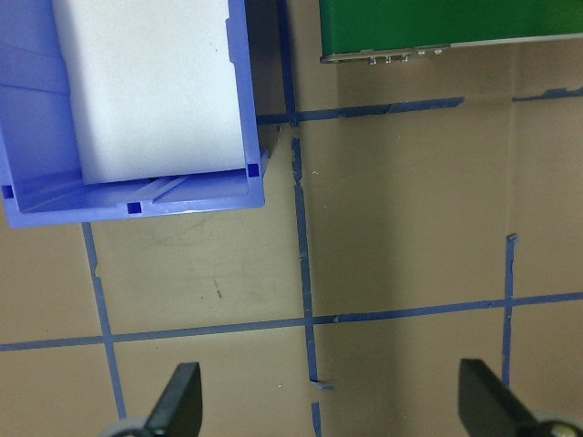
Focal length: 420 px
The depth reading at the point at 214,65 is 0.404m.
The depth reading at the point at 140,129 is 0.415m.
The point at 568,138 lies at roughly 0.455m from the camera.
